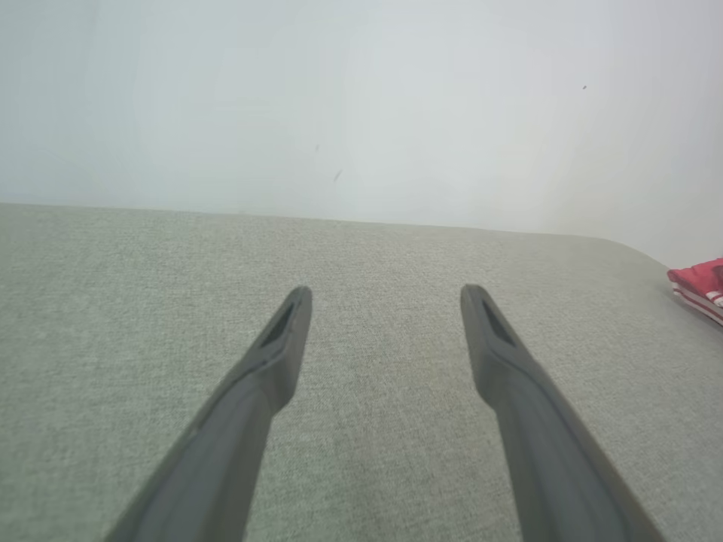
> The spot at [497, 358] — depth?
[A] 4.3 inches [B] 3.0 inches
B
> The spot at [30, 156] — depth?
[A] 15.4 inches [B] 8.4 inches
A
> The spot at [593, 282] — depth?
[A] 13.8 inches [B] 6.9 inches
A
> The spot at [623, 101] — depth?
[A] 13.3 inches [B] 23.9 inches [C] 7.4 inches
B
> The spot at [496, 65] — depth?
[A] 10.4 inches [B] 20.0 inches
B
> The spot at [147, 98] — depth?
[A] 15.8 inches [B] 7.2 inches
A
